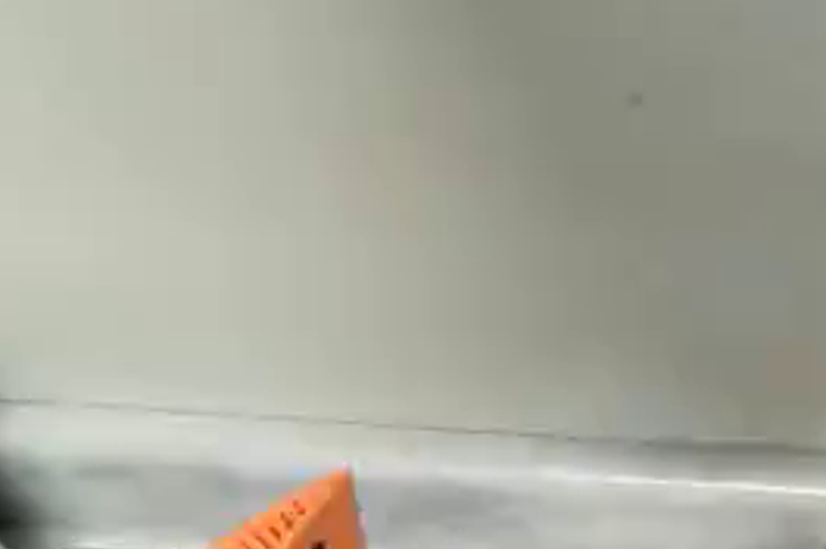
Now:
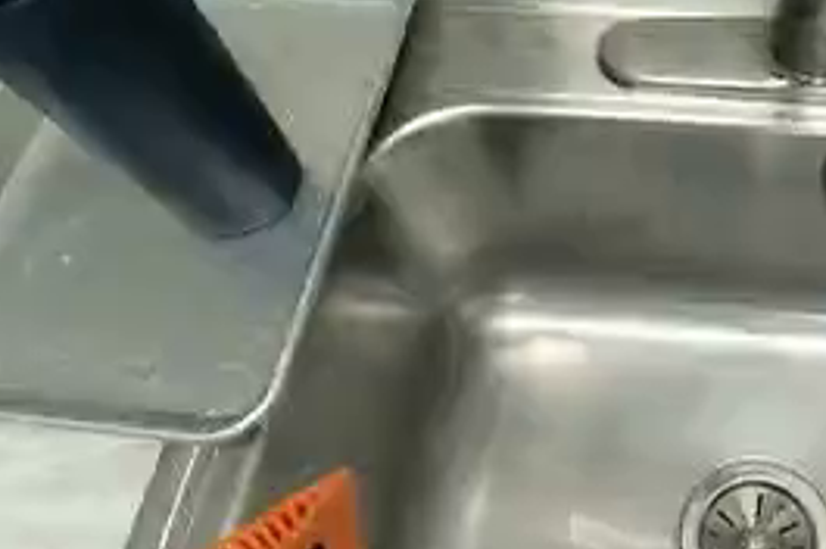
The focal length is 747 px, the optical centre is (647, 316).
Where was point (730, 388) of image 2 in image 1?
out of view
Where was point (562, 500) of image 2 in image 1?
out of view
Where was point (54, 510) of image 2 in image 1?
out of view
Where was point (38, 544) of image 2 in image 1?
out of view
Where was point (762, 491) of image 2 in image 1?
out of view
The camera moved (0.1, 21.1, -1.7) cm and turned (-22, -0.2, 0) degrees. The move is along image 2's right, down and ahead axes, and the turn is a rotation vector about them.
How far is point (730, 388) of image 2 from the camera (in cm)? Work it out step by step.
Match in image 1: out of view, so can't triangulate
Estimated depth: about 59.2 cm
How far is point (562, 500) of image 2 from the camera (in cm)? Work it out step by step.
Match in image 1: out of view, so can't triangulate
Estimated depth: about 56.2 cm
